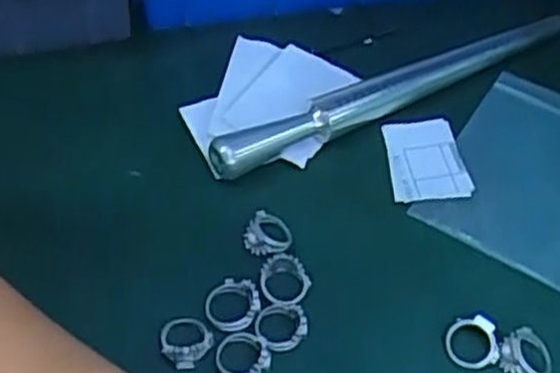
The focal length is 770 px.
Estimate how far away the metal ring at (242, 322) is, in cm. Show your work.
Opposite edges: (204, 304), (261, 304)
Physical size: about 2.5 cm
Size in the image = 261 - 204 = 57 px
Distance = focal length * physical size / size in the image = 770 * 2.5 / 57 = 33.8 cm
